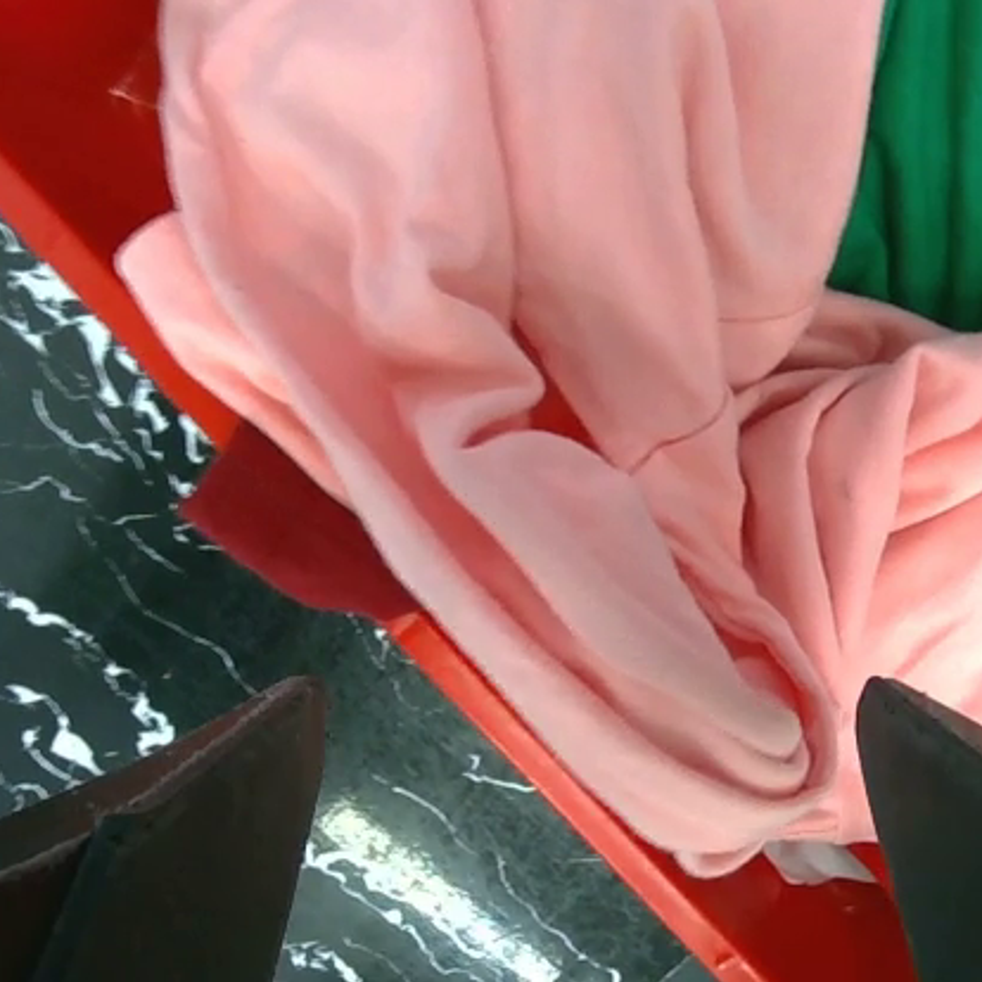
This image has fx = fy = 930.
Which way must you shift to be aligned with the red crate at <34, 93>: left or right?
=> Left.
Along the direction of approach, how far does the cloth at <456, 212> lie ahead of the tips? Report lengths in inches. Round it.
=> 5 in.
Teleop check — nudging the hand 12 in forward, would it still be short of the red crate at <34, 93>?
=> Nope.
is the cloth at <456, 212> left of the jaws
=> Yep.
